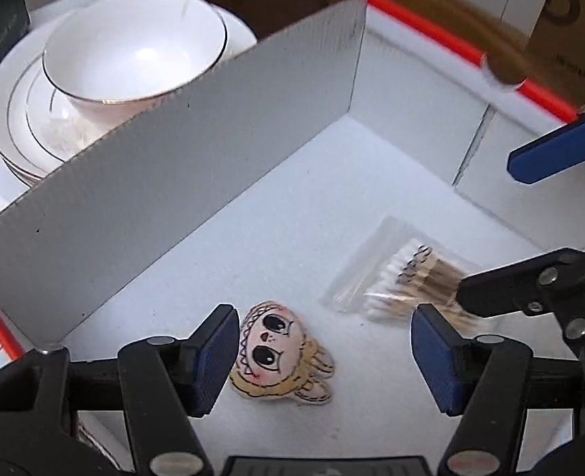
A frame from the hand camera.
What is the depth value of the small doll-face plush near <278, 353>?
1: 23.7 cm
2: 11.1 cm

1

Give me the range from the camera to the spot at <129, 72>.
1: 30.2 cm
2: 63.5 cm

1

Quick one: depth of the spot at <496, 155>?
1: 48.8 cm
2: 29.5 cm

2

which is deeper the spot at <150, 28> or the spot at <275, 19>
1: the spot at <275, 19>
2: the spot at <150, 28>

1

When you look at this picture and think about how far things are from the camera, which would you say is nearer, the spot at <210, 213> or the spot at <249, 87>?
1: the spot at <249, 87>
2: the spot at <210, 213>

1

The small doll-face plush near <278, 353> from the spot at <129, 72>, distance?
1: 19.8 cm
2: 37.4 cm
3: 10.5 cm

1

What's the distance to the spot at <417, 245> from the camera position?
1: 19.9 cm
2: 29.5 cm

2

